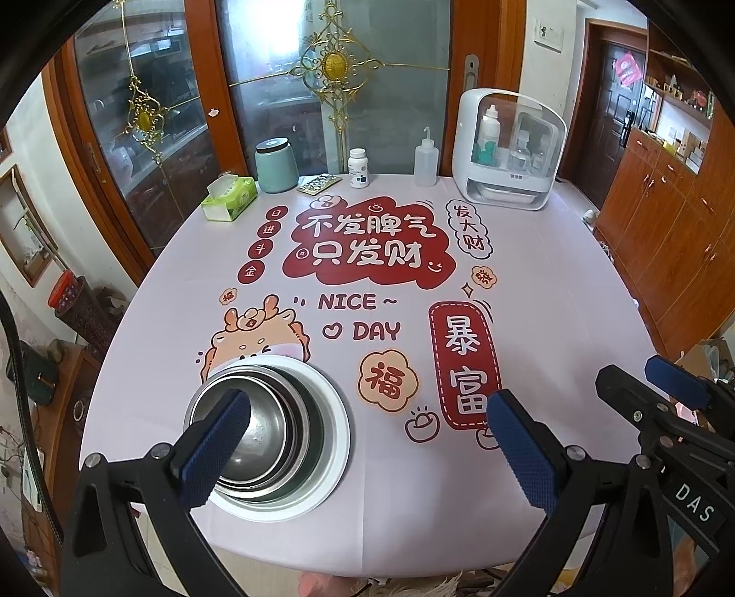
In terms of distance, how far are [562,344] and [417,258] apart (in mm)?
311

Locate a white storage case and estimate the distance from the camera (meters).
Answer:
(508, 152), 0.542 meters

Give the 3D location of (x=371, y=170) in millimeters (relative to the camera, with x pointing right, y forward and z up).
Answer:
(19, 786, 431)

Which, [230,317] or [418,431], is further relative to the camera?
[230,317]

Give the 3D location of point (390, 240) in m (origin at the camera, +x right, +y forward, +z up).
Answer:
(0.051, 0.557, 0.144)

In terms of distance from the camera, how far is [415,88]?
0.571 meters

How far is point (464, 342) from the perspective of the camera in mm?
410

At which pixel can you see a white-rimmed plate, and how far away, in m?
(333,441), 0.315 m

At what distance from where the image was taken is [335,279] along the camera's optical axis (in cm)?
49.5

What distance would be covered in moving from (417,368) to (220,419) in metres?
0.327

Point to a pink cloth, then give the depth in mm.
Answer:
(551, 285), 475 mm

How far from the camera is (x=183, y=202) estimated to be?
2.947 ft

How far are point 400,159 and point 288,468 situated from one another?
2.680 feet

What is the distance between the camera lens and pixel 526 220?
24.00 inches

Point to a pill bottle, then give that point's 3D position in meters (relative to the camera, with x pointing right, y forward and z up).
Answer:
[359, 168], at (-0.016, 0.649, 0.361)

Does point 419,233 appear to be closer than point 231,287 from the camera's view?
No

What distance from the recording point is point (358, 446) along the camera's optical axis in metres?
0.324

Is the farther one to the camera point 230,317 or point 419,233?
point 419,233

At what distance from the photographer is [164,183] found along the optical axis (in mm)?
815

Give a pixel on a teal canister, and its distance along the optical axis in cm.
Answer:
(276, 166), 64.2 cm

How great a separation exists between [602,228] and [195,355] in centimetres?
267.0

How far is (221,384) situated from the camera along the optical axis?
0.273m

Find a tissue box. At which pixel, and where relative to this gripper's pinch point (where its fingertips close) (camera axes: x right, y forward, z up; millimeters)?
(230,200), offset (-334, 474, 310)
